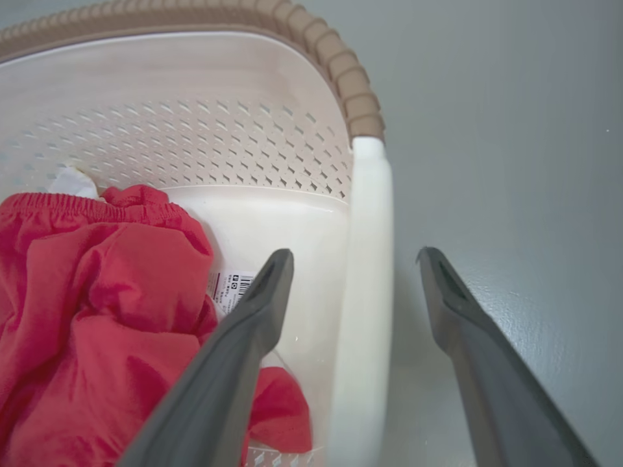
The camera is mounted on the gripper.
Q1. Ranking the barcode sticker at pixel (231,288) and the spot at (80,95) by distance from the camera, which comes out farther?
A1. The barcode sticker at pixel (231,288) is farther.

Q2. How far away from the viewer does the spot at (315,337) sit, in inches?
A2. Maybe 8.2 inches.

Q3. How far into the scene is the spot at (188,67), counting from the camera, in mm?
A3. Roughly 146 millimeters from the viewpoint.

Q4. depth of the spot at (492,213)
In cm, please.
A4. 19.5 centimeters from the camera.

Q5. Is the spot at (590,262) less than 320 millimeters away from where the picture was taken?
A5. Yes.

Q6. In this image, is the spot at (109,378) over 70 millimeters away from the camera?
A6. Yes.

